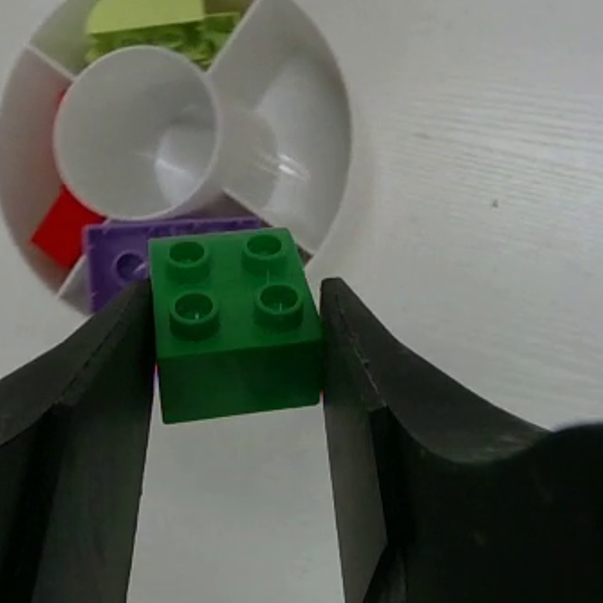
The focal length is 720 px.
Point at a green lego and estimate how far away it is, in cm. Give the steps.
Position in the image: (235, 316)
Edge pixels: (229, 232), (245, 412)
Span in the image = sqrt((245 - 229)**2 + (412 - 232)**2) = 181 px
True span ~ 3.8 cm
Distance from the camera = focal length * true span / span in the image = 720 * 3.8 / 181 = 15.1 cm
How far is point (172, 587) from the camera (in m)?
0.355
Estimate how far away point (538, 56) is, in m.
0.333
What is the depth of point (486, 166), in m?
0.335
